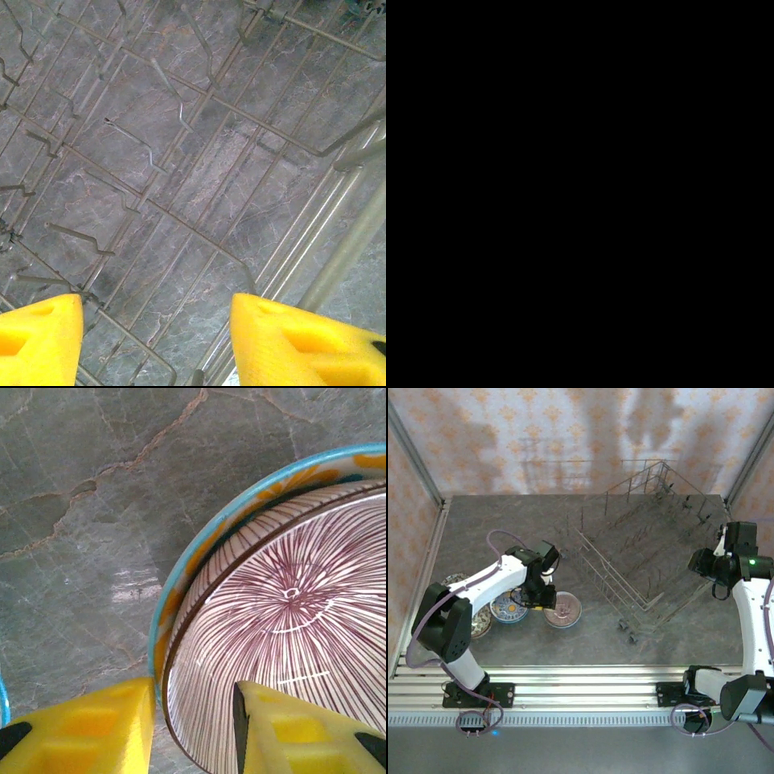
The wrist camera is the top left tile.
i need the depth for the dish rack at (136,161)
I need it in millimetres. 327
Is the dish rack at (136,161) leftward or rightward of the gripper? left
